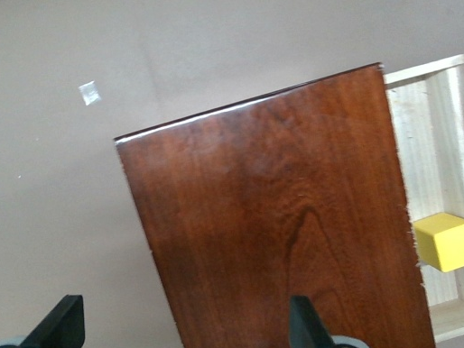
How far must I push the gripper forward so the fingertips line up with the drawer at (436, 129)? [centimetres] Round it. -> The drawer at (436, 129) is 26 cm ahead.
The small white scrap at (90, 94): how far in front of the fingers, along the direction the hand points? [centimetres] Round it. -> 36 cm.
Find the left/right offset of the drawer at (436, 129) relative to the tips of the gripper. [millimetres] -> 281 mm to the right, more or less.
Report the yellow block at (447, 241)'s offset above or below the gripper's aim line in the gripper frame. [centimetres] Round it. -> The gripper's vertical error to the yellow block at (447, 241), expressed in its own frame, is 3 cm down.
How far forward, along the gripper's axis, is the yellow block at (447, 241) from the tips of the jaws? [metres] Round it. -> Around 0.23 m forward.
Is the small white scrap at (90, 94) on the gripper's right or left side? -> That's left.
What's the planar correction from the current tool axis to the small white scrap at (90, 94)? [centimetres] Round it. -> Move 16 cm to the left and 15 cm up.
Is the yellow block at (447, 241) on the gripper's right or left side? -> I'm going with right.
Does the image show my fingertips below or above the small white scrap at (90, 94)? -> The fingertips appear below the small white scrap at (90, 94) in the image.
